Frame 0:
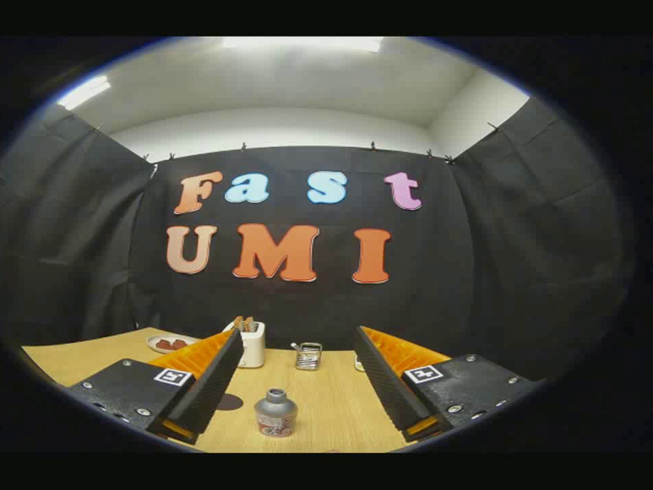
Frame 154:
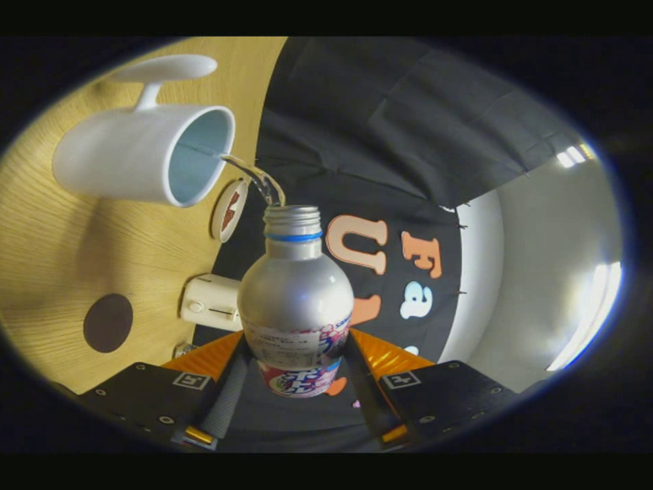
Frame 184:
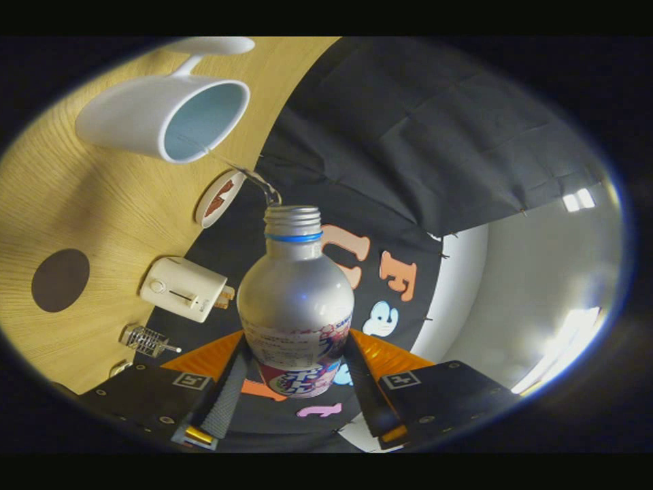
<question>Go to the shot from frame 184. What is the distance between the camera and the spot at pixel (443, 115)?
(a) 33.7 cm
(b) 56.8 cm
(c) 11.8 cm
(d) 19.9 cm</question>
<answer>(b)</answer>
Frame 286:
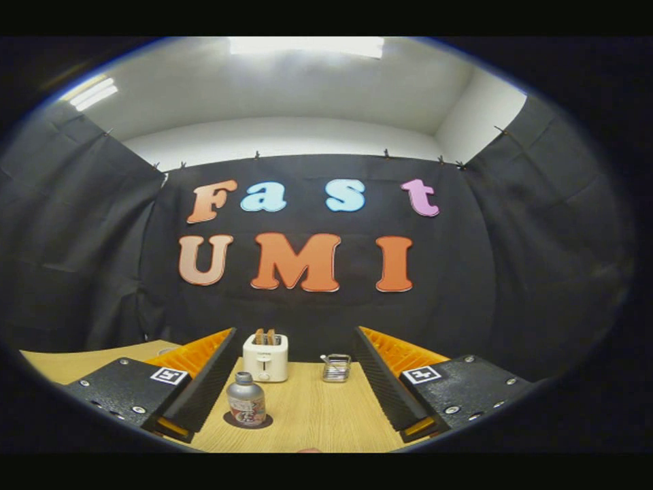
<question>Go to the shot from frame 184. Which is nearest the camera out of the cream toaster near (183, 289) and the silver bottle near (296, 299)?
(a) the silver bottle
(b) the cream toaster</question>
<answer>(a)</answer>
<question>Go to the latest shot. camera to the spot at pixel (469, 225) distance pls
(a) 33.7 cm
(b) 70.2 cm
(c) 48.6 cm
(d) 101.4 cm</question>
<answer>(d)</answer>
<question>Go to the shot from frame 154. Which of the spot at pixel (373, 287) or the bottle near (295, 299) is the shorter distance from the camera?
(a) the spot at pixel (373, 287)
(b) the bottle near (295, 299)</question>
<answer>(b)</answer>
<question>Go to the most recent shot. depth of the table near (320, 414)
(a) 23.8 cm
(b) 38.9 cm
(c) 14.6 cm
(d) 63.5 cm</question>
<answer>(b)</answer>
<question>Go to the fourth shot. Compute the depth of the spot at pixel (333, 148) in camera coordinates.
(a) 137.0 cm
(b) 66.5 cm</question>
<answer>(a)</answer>
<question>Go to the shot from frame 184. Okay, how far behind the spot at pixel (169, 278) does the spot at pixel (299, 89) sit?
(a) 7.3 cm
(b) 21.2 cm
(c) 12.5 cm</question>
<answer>(b)</answer>
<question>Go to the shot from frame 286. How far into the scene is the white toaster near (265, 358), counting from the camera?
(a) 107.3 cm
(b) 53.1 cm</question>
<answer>(b)</answer>
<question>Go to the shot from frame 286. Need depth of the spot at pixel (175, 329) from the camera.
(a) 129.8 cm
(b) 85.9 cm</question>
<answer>(b)</answer>
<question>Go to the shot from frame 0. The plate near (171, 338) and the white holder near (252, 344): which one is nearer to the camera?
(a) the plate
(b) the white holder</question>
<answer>(b)</answer>
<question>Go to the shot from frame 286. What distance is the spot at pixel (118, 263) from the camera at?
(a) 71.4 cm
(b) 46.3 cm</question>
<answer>(a)</answer>
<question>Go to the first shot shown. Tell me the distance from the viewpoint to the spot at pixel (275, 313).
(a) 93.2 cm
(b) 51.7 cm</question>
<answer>(a)</answer>
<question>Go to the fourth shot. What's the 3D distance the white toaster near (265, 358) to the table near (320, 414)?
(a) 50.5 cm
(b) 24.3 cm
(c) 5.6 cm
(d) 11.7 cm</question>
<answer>(b)</answer>
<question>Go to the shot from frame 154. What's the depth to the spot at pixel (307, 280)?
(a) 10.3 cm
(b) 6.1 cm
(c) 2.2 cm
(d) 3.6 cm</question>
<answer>(a)</answer>
